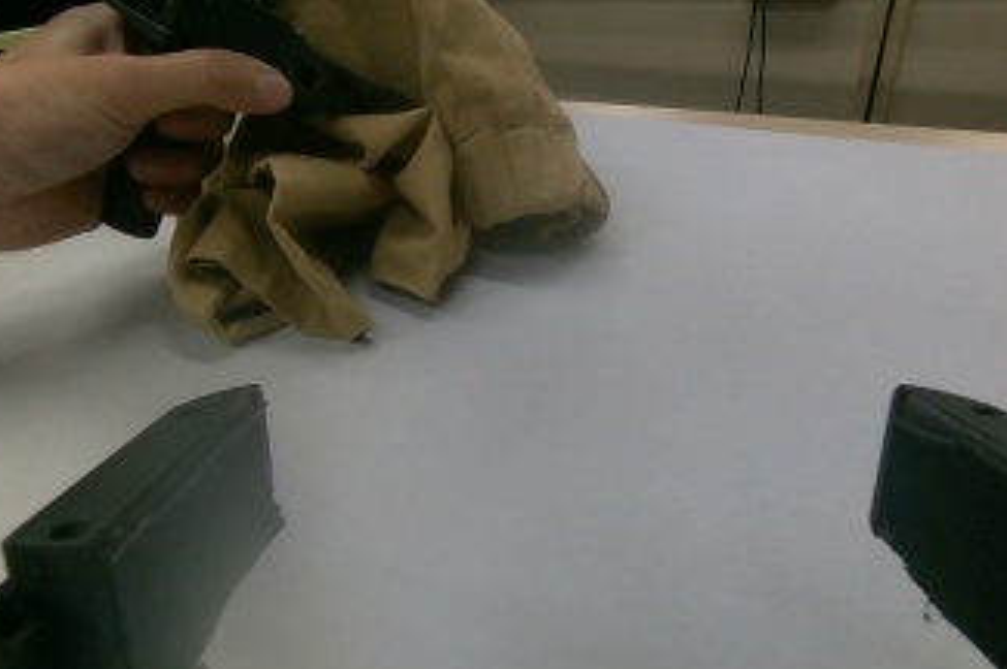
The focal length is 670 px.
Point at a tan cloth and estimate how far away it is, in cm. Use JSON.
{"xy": [398, 178], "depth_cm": 27.2}
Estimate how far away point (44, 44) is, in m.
0.248
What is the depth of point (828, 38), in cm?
127.5
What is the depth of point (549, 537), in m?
0.176
